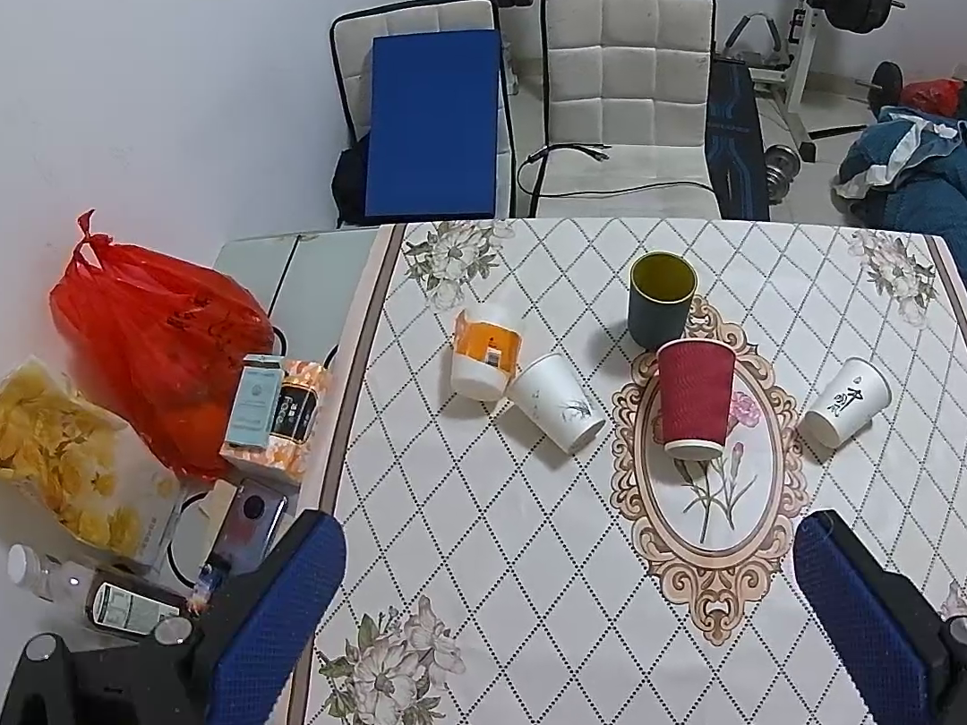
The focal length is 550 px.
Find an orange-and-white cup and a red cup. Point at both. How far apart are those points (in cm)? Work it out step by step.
Orange-and-white cup: at (484, 328), depth: about 59.8 cm
Red cup: at (694, 369), depth: about 56.0 cm
Gap in the image plane: about 22.6 cm
Depth gap = 59.8 - 56.0 = 3.8 cm
Straight-line distance = sqrt(gap in the image plane^2 + depth gap^2) = sqrt(22.6^2 + 3.8^2) = 22.9 cm
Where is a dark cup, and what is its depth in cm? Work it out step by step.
Position in the image: (663, 284)
Edge pixels: (658, 348), (665, 252)
Apparent size = sqrt((665 - 658)^2 + (348 - 252)^2) = 96 px
True size: about 11.1 cm
Distance from the camera = focal length * true size / apparent size = 550 * 11.1 / 96 = 63.6 cm
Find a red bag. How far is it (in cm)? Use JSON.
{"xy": [166, 328], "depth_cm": 51.0}
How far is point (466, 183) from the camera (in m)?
1.170
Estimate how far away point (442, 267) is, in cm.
74.8
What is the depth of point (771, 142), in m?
2.054
